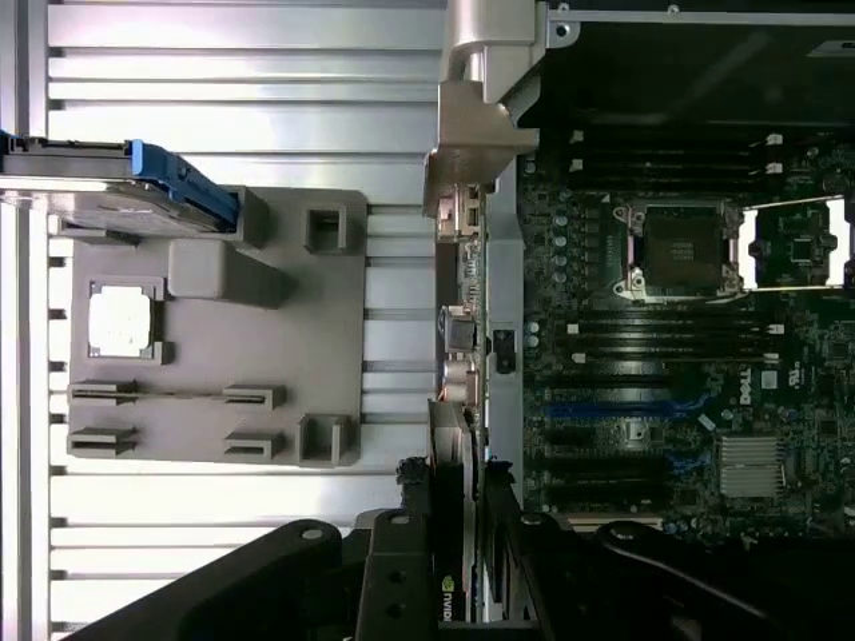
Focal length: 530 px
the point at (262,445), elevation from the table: 24 mm
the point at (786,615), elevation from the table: 313 mm
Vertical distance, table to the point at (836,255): 43 mm
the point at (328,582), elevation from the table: 294 mm
